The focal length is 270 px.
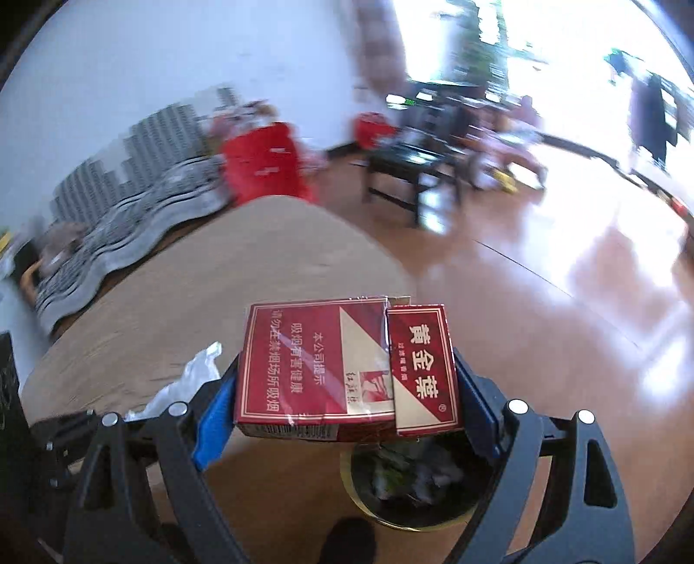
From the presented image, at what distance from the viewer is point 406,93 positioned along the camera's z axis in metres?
1.830

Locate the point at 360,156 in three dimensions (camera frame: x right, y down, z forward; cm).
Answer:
(10.4, -107.8, 205.0)

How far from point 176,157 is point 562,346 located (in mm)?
2021

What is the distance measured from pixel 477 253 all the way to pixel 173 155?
1697 mm

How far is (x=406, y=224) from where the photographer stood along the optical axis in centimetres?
118.8

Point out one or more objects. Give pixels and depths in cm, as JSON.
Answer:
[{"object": "striped blanket", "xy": [130, 230], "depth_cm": 86.3}, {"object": "bin", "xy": [417, 486], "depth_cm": 43.5}, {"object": "red cigarette pack", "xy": [330, 369], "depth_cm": 9.7}]

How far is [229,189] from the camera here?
1057mm

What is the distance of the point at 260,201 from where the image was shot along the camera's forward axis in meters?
0.590

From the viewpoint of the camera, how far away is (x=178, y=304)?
37.1 centimetres

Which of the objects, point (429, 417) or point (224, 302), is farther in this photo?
point (224, 302)

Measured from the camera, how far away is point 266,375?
94mm

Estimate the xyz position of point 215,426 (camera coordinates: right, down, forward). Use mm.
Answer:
(-43, 45, 69)

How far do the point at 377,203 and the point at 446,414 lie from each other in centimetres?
138.5

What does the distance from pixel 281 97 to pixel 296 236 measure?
5.747 ft

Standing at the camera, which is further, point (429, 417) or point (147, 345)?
point (147, 345)

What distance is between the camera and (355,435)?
90 mm

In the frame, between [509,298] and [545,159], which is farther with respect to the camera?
[545,159]

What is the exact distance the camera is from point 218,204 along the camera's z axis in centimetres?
105.0
